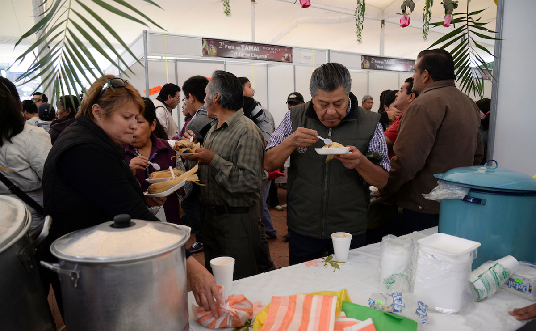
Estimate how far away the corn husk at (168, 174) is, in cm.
219.5
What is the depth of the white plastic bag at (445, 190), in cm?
154.9
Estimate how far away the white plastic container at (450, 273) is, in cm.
116.7
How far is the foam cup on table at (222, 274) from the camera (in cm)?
129.5
